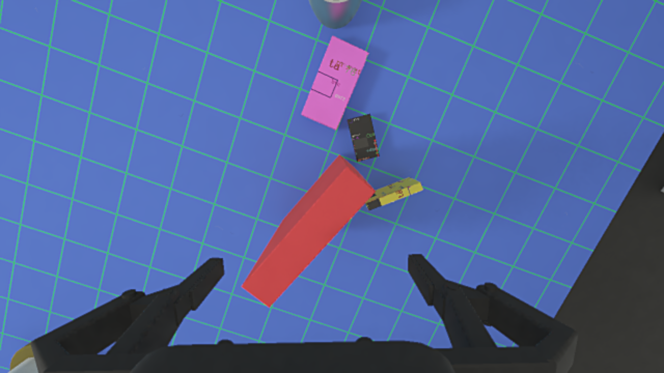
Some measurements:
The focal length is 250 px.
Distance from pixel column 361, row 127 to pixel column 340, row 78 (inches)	2.4
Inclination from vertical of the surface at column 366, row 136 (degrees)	90
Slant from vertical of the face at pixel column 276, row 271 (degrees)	90
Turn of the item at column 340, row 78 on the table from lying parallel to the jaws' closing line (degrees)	66
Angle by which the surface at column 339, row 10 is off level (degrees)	88
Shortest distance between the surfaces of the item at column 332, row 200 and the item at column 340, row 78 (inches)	1.2
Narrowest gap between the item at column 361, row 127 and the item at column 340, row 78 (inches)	0.3
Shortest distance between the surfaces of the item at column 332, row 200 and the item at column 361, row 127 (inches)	0.3
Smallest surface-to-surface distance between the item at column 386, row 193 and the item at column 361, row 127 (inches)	1.6
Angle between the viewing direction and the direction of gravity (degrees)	10
